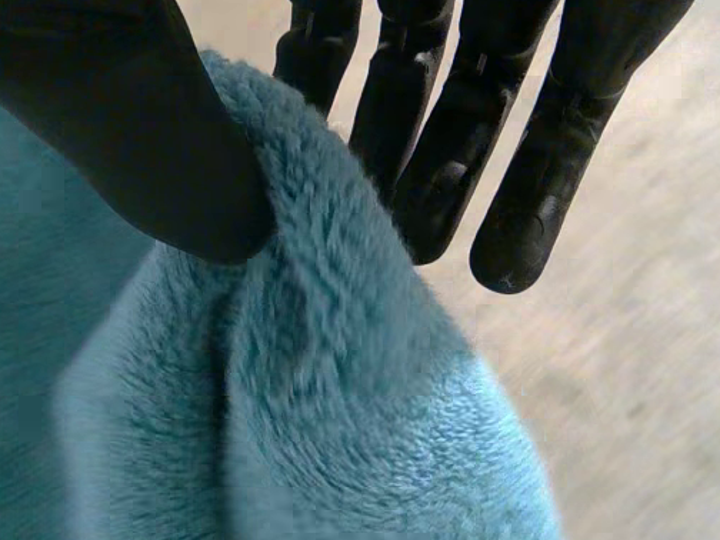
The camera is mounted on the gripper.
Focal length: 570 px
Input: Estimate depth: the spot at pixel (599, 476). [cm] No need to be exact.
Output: 57
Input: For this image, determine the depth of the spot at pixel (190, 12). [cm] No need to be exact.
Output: 79
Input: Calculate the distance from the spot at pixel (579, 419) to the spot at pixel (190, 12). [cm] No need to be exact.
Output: 73
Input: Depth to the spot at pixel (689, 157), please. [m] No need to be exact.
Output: 0.66
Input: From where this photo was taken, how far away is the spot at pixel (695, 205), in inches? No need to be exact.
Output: 25
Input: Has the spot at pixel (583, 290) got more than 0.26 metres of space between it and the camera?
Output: yes
